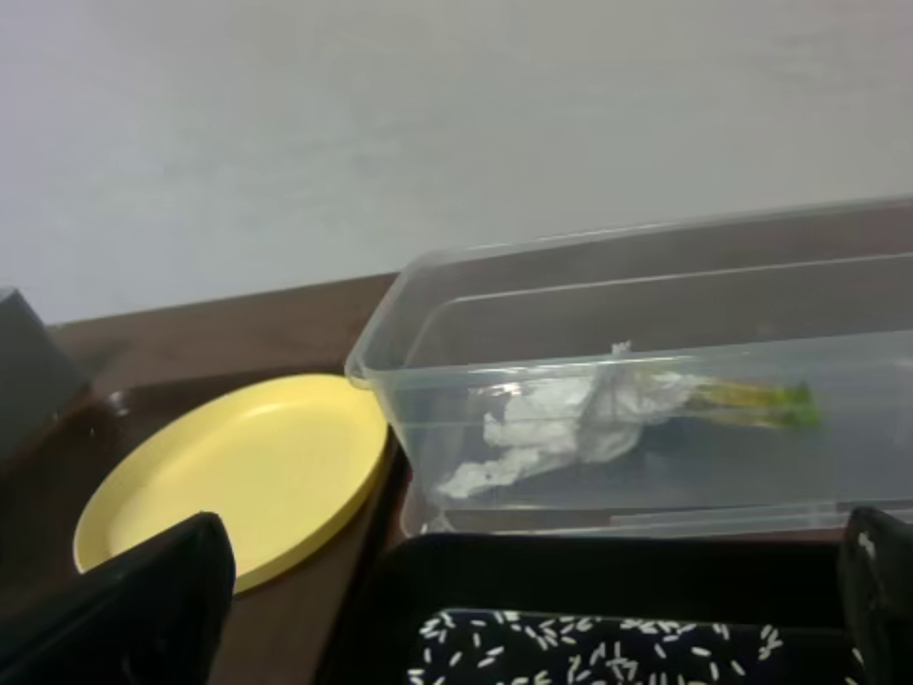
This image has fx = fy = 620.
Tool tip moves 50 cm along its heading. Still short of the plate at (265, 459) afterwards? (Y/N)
N

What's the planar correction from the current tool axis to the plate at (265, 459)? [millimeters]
Go 171 mm left and 167 mm down.

